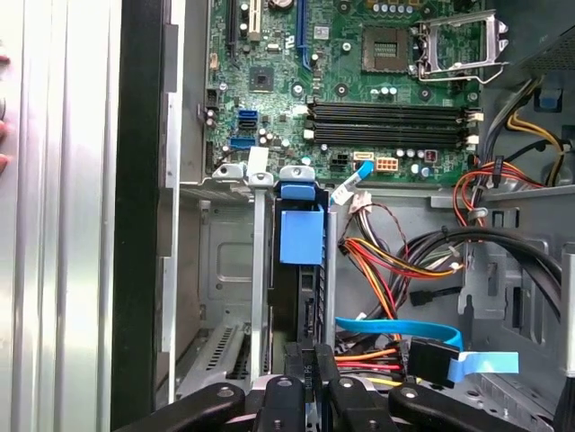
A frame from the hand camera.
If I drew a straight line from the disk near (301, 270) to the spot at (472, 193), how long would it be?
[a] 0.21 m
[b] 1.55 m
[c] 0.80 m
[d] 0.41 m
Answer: a
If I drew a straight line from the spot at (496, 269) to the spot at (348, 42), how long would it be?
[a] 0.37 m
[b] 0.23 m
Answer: b
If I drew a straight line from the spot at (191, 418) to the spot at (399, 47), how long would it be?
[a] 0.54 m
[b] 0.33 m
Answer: b
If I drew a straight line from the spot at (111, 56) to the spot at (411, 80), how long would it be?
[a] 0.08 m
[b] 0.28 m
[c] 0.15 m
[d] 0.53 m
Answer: b
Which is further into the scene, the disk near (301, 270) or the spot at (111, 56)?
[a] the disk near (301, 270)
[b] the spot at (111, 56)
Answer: b
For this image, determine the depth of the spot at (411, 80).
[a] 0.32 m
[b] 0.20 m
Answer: a
